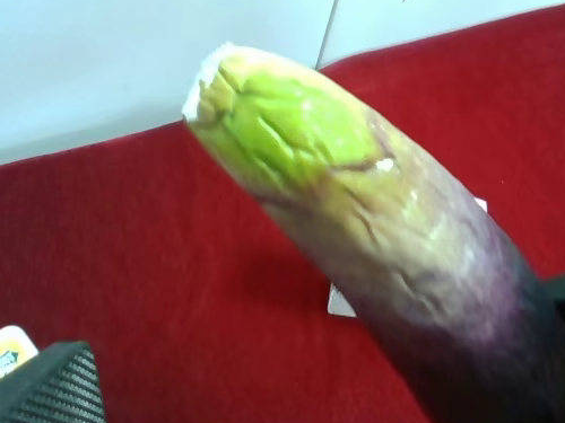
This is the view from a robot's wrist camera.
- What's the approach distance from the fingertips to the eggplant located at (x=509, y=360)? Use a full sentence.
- Looking down the gripper's axis, the fingertips are behind the eggplant located at (x=509, y=360) by 3.1 cm.
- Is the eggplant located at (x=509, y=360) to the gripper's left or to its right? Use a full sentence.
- To line up with the eggplant located at (x=509, y=360), the gripper must shift right.
